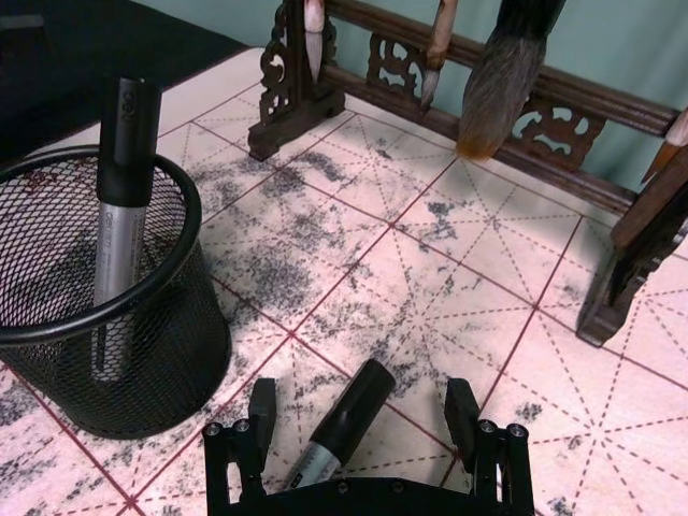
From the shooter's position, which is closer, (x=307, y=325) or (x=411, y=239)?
(x=307, y=325)

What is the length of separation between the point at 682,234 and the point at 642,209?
28 mm

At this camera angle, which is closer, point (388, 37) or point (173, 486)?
point (173, 486)

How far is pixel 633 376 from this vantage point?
0.719ft

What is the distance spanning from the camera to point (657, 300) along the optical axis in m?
0.25

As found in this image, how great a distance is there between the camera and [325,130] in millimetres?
349

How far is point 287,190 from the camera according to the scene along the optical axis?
11.82 inches

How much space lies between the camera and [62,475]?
0.582 ft

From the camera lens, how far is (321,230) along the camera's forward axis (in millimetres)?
277

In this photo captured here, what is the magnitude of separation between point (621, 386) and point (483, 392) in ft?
0.24

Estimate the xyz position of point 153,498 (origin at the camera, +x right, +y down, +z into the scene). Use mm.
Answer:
(-79, 100, 175)

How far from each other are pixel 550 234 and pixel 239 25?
1.246 feet

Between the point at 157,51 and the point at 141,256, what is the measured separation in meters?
0.35

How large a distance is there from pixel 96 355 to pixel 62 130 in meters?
0.28

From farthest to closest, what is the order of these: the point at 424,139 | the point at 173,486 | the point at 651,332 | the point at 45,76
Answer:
the point at 45,76 > the point at 424,139 > the point at 651,332 > the point at 173,486

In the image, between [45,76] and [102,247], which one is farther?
[45,76]

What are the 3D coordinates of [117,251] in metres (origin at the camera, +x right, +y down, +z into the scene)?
(-0.085, -0.003, 0.160)

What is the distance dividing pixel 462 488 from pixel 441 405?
0.121 feet

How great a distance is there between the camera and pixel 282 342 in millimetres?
224

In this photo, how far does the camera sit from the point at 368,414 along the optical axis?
0.19 m

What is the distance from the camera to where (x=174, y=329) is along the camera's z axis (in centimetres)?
15.5

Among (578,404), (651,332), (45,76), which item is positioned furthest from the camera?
(45,76)

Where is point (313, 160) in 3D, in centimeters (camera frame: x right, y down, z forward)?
(-2.2, -7.4, 32.4)
